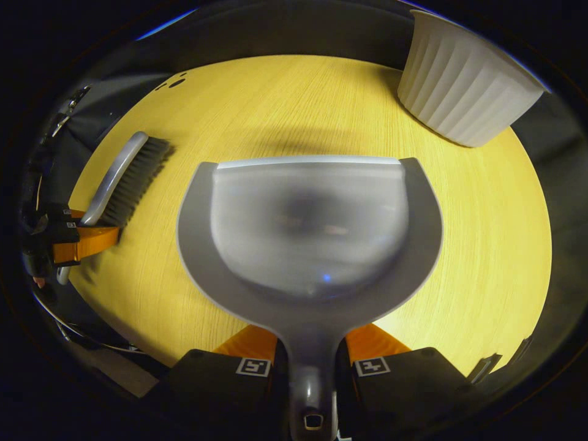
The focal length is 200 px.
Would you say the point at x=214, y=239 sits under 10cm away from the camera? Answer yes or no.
No
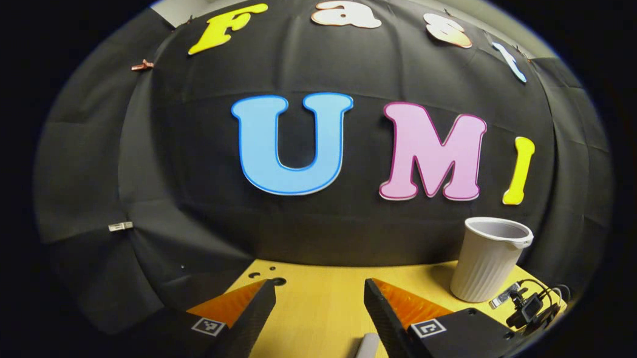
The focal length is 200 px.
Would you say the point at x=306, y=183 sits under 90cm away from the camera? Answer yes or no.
Yes
